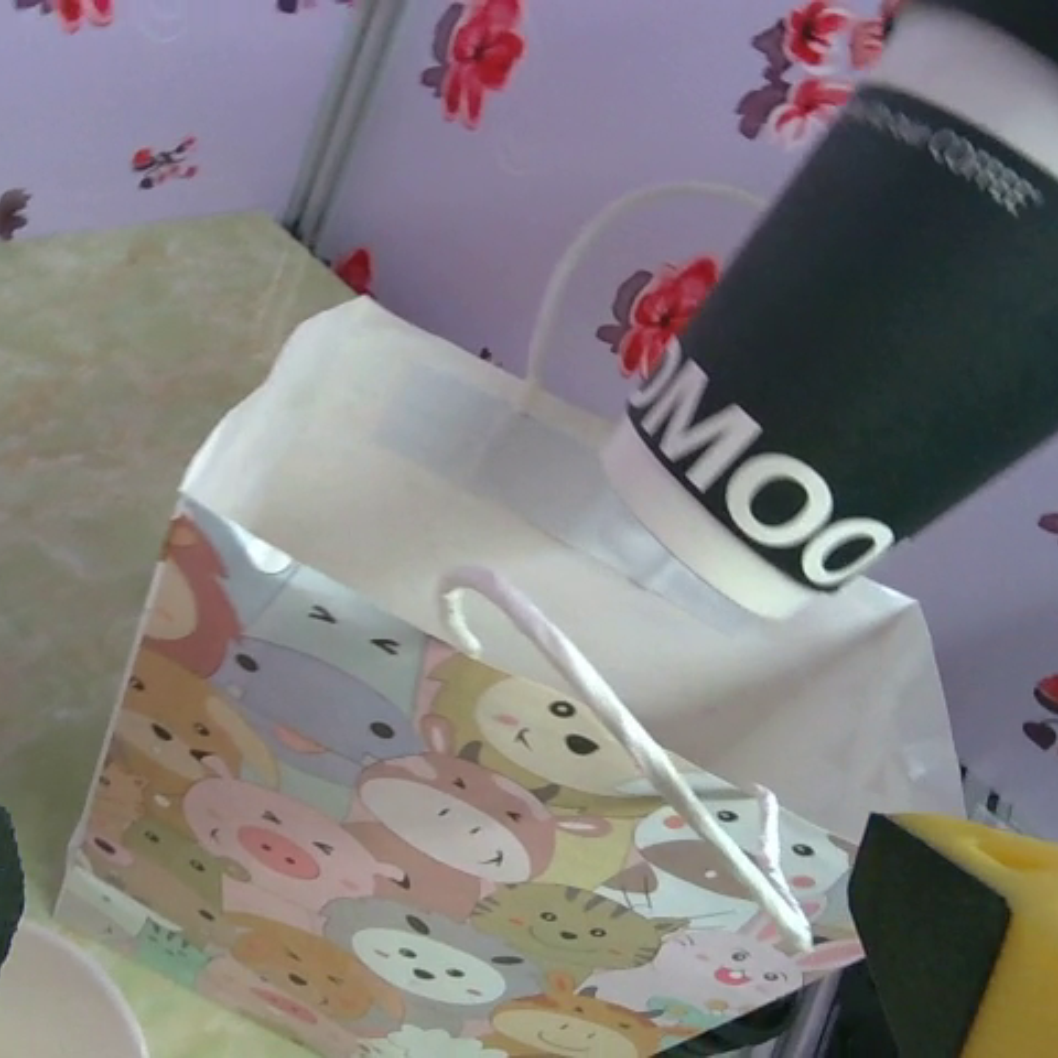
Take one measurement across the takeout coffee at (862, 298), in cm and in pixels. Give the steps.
Real span: about 6.9 cm
Endpoints: (760, 221), (1048, 438)
Span in the image = sqrt((1048 - 760)^2 + (438 - 221)^2) = 361 px
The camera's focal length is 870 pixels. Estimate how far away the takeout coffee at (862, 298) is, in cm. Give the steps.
Distance = focal length * real span / span in the image = 870 * 6.9 / 361 = 16.6 cm
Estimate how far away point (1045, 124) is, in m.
0.138
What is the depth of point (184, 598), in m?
0.205
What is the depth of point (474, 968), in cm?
27.3
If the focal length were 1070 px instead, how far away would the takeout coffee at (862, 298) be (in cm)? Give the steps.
Distance = focal length * real span / span in the image = 1070 * 6.9 / 361 = 20.5 cm
